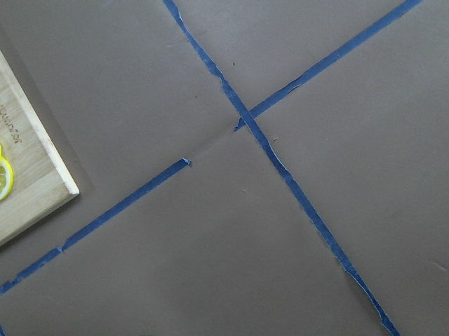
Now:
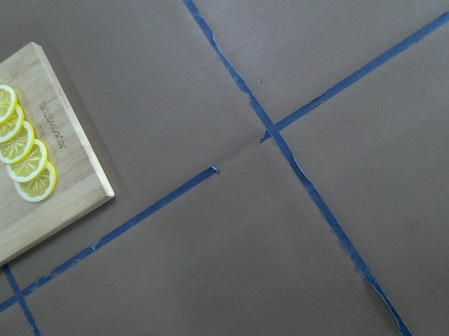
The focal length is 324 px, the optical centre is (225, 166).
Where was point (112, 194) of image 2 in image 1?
[76, 191]
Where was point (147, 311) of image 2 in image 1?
[121, 312]
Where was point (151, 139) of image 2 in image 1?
[115, 130]
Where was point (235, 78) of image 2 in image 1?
[205, 60]
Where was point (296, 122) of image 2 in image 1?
[272, 107]
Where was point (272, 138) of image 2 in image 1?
[247, 126]
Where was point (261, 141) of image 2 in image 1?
[235, 129]
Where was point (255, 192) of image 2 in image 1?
[230, 185]
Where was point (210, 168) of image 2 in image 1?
[181, 160]
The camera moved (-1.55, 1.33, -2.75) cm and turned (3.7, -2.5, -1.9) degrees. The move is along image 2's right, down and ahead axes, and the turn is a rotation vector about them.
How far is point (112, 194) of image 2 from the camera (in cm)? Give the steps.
In image 1: (76, 191)
Lens distortion: small
Corrected for the turn = (76, 191) rotated by (-3.7, 2.5, 1.9) degrees = (91, 207)
Shift in x = 91 - 112 = -21 px
Pixels from centre = 91 - 225 = -134 px
Depth = (focal length · move right - pixels from centre · move ahead) / shift = (324 · (-1.55) - (-134) · (-2.75)) / (-21) = (-502.2 - 368.5) / (-21) = -870.7 / (-21) = 41.5 cm
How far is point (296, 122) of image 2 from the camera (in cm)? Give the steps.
In image 1: (272, 107)
Lens distortion: small
Corrected for the turn = (272, 107) rotated by (-3.7, 2.5, 1.9) degrees = (288, 130)
Shift in x = 288 - 296 = -8 px, too small to triangulate
Depth ≈ 37.9 cm
